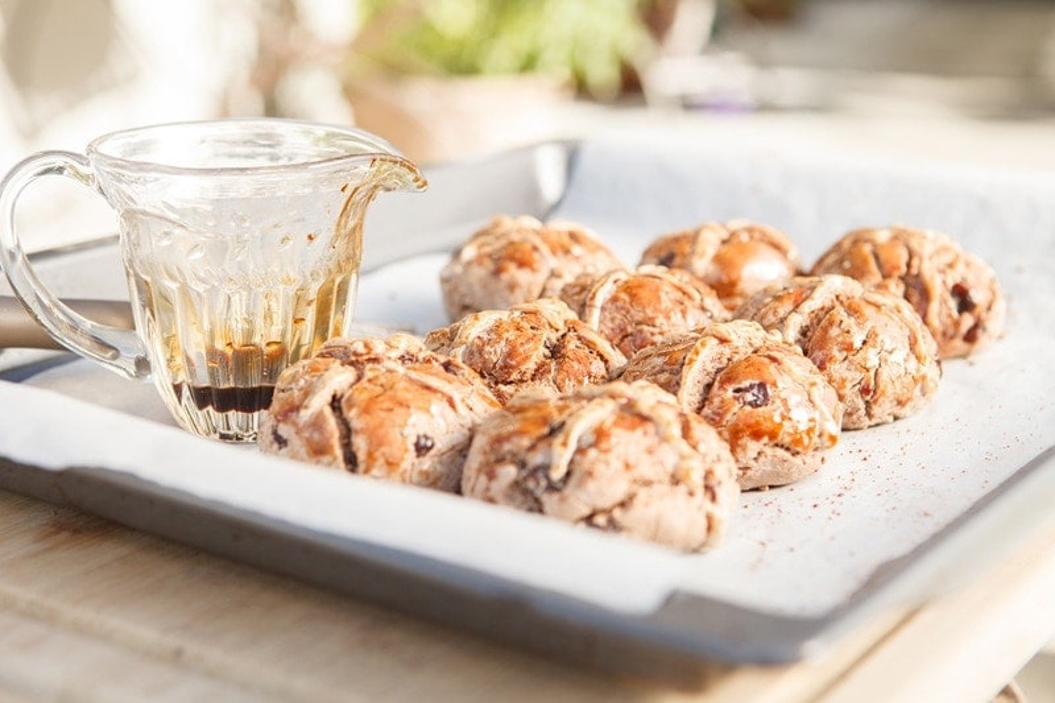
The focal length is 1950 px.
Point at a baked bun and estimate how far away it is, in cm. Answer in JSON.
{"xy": [607, 463], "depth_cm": 51.8}
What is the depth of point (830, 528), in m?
0.56
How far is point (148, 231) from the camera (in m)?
0.60
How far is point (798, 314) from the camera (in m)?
0.67
